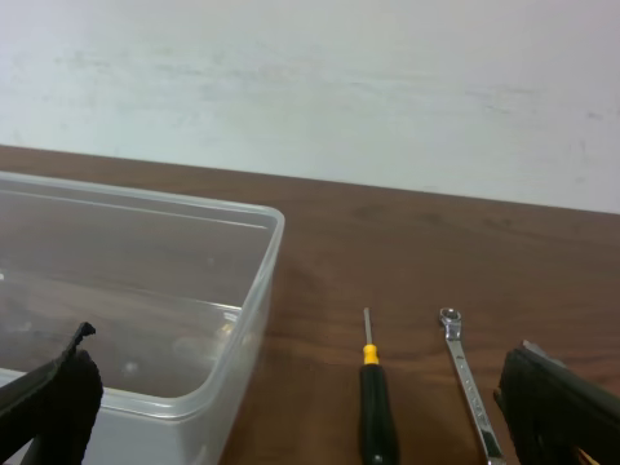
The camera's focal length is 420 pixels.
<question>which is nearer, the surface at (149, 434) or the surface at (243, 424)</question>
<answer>surface at (149, 434)</answer>
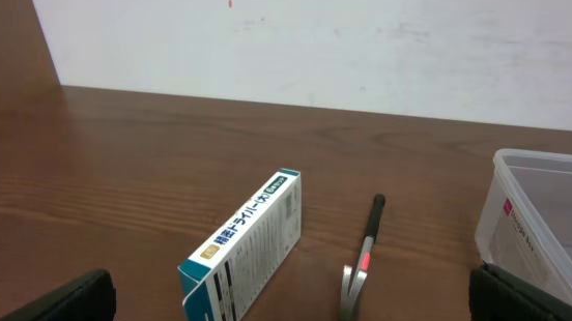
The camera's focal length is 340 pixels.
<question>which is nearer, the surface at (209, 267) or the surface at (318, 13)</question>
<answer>surface at (209, 267)</answer>
